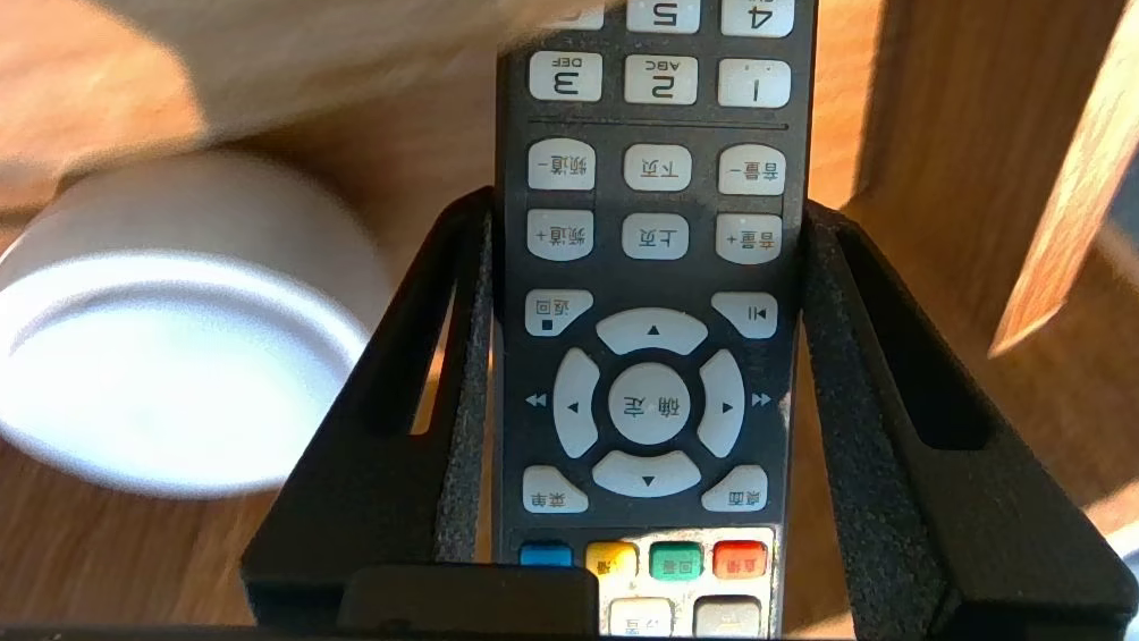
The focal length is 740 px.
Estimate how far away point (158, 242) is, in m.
0.137
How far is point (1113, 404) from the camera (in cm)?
14.8
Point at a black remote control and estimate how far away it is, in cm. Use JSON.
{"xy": [650, 301], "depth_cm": 10.5}
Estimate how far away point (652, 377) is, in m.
0.106
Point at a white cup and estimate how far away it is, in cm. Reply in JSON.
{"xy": [169, 336], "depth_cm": 13.9}
